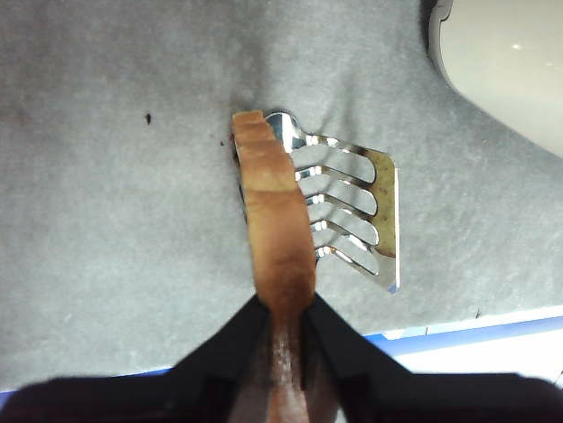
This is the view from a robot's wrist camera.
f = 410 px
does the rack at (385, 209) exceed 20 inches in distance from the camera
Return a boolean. False
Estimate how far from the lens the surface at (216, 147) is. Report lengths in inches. 8.8
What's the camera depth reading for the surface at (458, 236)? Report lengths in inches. 12.7
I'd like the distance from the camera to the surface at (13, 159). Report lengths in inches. 7.4
